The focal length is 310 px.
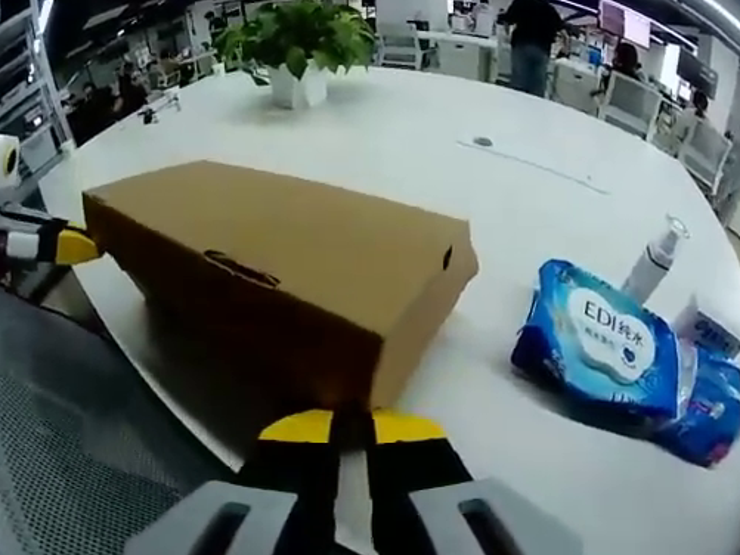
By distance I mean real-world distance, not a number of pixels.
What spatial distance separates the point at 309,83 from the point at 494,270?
0.636 m

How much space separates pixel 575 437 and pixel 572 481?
0.038 meters

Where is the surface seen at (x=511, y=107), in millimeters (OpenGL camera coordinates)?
(394, 459, -691)

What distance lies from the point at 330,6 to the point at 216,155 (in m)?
0.440

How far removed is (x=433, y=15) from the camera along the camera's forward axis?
3715 mm

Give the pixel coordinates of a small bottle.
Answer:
[656,257]

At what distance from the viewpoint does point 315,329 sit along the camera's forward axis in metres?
0.104

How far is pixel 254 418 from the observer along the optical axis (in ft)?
0.690

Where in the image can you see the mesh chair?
[68,440]

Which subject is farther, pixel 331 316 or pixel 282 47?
pixel 282 47

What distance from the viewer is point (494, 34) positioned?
12.016 feet

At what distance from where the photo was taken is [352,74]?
93.3cm

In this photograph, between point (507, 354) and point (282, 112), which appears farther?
point (282, 112)

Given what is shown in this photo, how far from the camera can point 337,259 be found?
0.422 feet

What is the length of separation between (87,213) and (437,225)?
0.946 feet

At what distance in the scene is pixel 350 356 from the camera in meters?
0.102

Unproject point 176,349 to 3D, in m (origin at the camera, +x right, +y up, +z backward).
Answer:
(-0.183, -0.070, -0.249)

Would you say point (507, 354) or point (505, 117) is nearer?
point (507, 354)

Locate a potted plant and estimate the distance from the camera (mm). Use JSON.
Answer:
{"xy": [299, 49], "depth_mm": 503}

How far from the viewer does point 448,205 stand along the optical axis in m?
0.378
